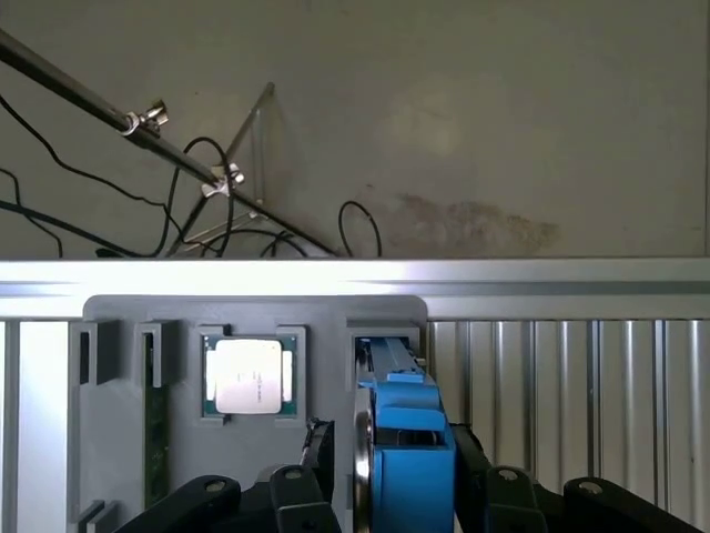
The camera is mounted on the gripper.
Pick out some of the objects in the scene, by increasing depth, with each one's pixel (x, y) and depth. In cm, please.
1. green ram module: [155, 445]; 24.9 cm
2. black cable: [105, 243]; 109.0 cm

